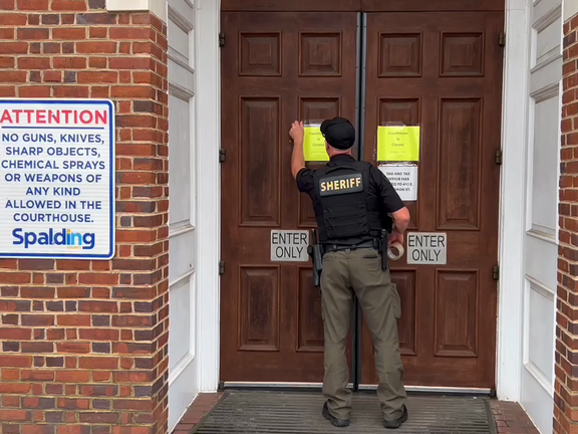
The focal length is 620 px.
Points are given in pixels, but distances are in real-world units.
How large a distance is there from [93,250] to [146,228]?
31 cm

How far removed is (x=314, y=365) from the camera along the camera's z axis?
15.2ft

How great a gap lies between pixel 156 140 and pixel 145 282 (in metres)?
0.79

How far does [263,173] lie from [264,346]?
50.7 inches

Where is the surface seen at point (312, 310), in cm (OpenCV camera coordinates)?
(18, 70, 461)

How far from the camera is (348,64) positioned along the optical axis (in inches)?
175

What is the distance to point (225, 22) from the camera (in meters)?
4.53

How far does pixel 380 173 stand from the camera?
3932 mm

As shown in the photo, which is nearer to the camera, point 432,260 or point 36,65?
point 36,65

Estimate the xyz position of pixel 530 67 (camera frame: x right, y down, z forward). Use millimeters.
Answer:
(1651, -1020, 4180)

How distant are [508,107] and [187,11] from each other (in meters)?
2.31

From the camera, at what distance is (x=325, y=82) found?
4.47 meters

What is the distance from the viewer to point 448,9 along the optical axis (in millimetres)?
4378

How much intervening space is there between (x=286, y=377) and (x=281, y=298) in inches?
23.3

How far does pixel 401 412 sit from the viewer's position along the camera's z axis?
402cm

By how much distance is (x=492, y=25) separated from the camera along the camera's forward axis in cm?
435

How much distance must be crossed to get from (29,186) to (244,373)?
211cm

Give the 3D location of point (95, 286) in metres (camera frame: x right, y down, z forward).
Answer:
(-1.06, 0.39, 3.47)

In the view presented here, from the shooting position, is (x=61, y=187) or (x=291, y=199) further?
(x=291, y=199)

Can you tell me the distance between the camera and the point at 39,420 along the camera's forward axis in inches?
139
